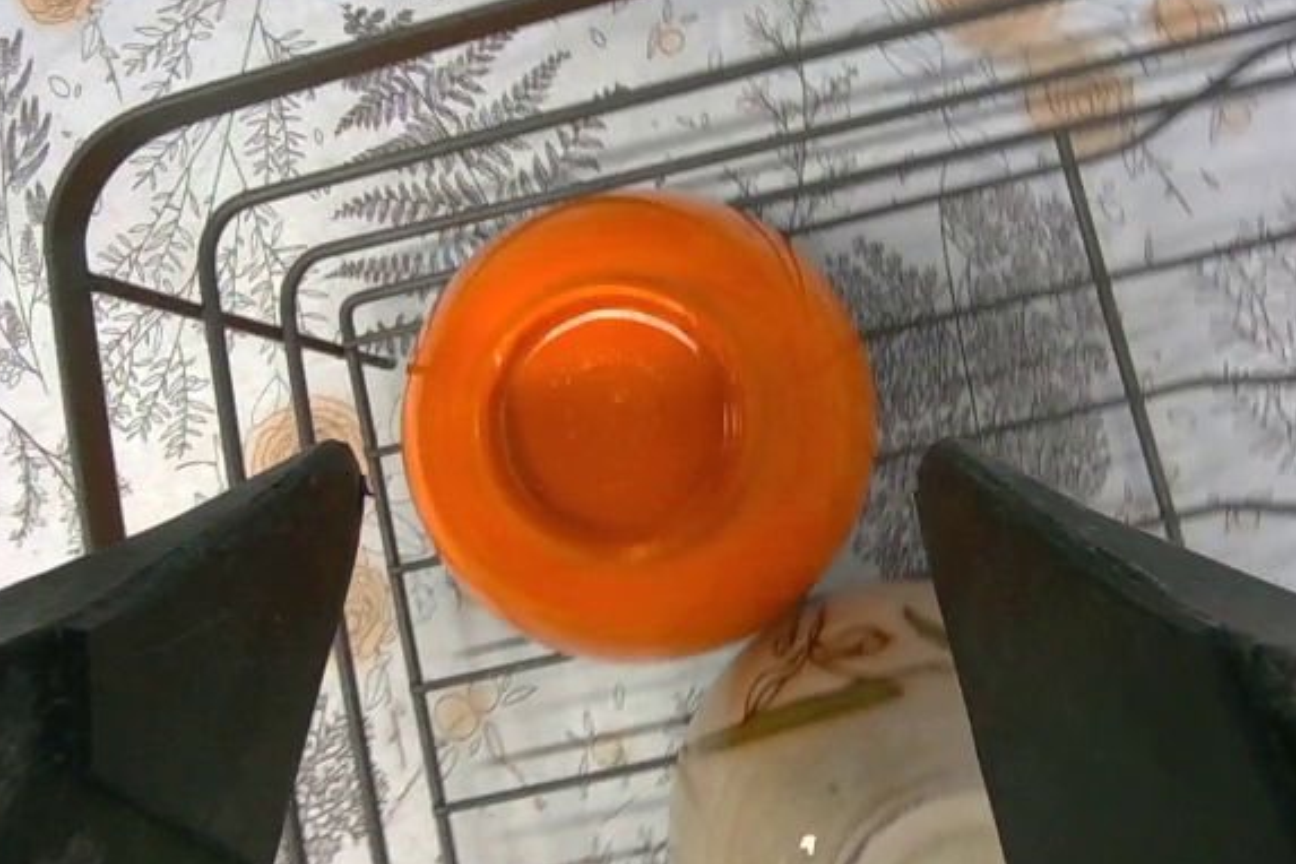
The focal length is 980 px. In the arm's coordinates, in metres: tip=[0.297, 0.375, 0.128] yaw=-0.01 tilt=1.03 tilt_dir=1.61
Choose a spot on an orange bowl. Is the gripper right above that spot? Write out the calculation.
Orange bowl: at (638, 421)
Where the gripper would land: (658, 467)
Error right in the picture: about -0.004 m
Error up in the picture: about 0.009 m
Picture right, in the arm's axes = (cos(yaw), sin(yaw)) = (cos(-0.01), sin(-0.01)) = (1.000, -0.010)
Picture up, in the arm's axes = (-sin(yaw), cos(yaw)) = (0.010, 1.000)
Move = error right * picture right + error up * picture up = -0.004 * (1.000, -0.010) + 0.009 * (0.010, 1.000) = (-0.004, 0.009) m
New position = tip + move = (0.297, 0.375) + (-0.004, 0.009) = (0.293, 0.384) m
Distance to move = sqrt((-0.004)^2 + 0.009^2) = 0.010 m
Lined up (within 0.02 m)? 0.010 < 0.02, so yes
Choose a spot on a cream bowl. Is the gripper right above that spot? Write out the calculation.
Cream bowl: at (840, 738)
Where the gripper would land: (658, 467)
Error right in the picture: about 0.034 m
Error up in the picture: about -0.052 m
Picture right, in the arm's axes = (cos(yaw), sin(yaw)) = (cos(-0.01), sin(-0.01)) = (1.000, -0.010)
Picture up, in the arm's axes = (-sin(yaw), cos(yaw)) = (0.010, 1.000)
Move = error right * picture right + error up * picture up = 0.034 * (1.000, -0.010) + (-0.052) * (0.010, 1.000) = (0.033, -0.052) m
New position = tip + move = (0.297, 0.375) + (0.033, -0.052) = (0.330, 0.323) m
Distance to move = sqrt(0.033^2 + (-0.052)^2) = 0.062 m
Lined up (within 0.02 m)? 0.062 >= 0.02, so no
